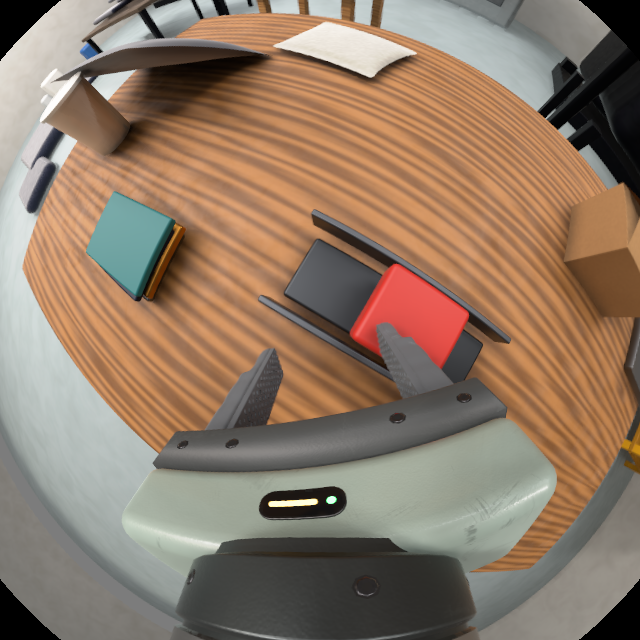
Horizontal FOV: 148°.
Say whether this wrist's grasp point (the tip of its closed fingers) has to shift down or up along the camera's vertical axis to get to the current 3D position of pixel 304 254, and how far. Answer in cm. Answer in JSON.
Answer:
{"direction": "up", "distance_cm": 9.6}

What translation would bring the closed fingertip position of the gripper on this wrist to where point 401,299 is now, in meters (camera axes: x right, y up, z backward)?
(0.056, 0.039, 0.002)

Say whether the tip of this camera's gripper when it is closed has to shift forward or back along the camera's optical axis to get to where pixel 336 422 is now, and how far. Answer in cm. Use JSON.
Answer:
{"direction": "back", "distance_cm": 11.6}

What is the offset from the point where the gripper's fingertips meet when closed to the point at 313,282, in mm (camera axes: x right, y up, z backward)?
(-13, 60, -59)

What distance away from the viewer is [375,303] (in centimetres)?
18.4

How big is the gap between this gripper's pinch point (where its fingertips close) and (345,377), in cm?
9.6

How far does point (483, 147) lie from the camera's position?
252mm

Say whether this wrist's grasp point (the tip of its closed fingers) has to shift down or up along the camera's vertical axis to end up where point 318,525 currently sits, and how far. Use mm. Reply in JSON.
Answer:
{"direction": "down", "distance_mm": 16}

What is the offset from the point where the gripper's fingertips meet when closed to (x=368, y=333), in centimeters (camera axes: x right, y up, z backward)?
(3.0, 1.3, 0.0)

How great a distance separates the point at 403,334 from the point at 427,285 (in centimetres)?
4.3

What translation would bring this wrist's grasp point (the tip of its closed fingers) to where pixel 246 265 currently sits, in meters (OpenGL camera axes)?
(-0.091, 0.086, -0.088)

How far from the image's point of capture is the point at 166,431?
0.926 feet

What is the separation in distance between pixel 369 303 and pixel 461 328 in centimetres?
8.0

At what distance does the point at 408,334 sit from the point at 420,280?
0.04 metres

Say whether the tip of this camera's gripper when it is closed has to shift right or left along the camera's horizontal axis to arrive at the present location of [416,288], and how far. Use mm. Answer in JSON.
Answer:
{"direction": "right", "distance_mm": 69}

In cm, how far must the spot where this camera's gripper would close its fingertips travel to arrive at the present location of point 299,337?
9.1

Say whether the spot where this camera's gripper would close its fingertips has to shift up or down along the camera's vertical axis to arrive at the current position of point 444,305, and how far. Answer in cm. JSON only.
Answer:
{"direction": "up", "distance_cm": 3.5}

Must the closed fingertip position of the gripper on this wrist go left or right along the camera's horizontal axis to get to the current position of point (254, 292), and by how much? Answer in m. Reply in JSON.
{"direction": "left", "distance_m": 0.080}

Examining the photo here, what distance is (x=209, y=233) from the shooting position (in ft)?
0.90

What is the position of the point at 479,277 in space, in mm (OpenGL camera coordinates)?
(196, 52, -258)
